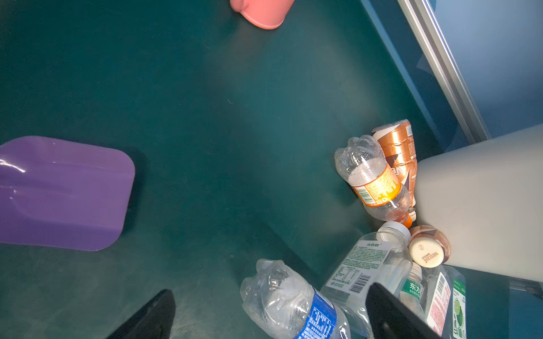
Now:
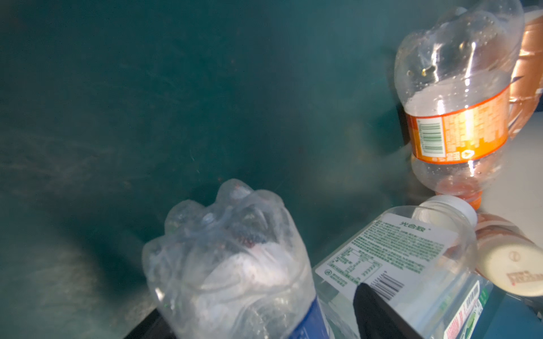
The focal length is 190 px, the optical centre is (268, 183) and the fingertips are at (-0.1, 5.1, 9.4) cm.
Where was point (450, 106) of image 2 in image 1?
[365, 180]
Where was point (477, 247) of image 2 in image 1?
[407, 247]
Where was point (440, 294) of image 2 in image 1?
[390, 276]
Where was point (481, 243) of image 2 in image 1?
[410, 244]
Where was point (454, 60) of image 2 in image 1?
[358, 162]
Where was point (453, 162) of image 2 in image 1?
[380, 204]
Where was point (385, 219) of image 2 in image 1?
[359, 244]
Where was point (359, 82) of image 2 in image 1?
[320, 175]
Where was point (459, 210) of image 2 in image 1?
[396, 229]
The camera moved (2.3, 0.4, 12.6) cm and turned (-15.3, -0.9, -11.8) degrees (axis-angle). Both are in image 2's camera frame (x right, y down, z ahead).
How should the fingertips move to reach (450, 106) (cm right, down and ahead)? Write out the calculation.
Same point in image 1: (365, 180)
Lens distortion: small
With the camera's turn undone = (365, 180) rotated by (15.3, 0.9, 11.8) degrees = (375, 149)
Parallax in x = 375 − 450 = -75 px
Pixels from centre = 375 − 268 = 107 px
Depth = (focal length × move right − pixels from centre × move ahead) / parallax = (190 × 2.3 − 107 × 12.6) / (-75) = (437 − 1348.2) / (-75) = -911.2 / (-75) = 12.1 cm
Right of the camera ≈ 11.7 cm
Down from the camera ≈ -4.7 cm
From the fingertips = (right, down, depth) − fingertips = (11.7, -4.7, 12.1) − (-0.1, 5.1, 9.4) = (11.8, -9.8, 2.7) cm
Between the fingers? no
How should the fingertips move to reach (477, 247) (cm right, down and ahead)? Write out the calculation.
Same point in image 1: (407, 247)
Lens distortion: small
With the camera's turn undone = (407, 247) rotated by (15.3, 0.9, 11.8) degrees = (392, 220)
Parallax in x = 392 − 477 = -85 px
Pixels from centre = 392 − 268 = 124 px
Depth = (focal length × move right − pixels from centre × move ahead) / parallax = (190 × 2.3 − 124 × 12.6) / (-85) = (437 − 1562.4) / (-85) = -1125.4 / (-85) = 13.2 cm
Right of the camera ≈ 14.7 cm
Down from the camera ≈ 4.2 cm
From the fingertips = (right, down, depth) − fingertips = (14.7, 4.2, 13.2) − (-0.1, 5.1, 9.4) = (14.8, -0.9, 3.8) cm
Between the fingers? no
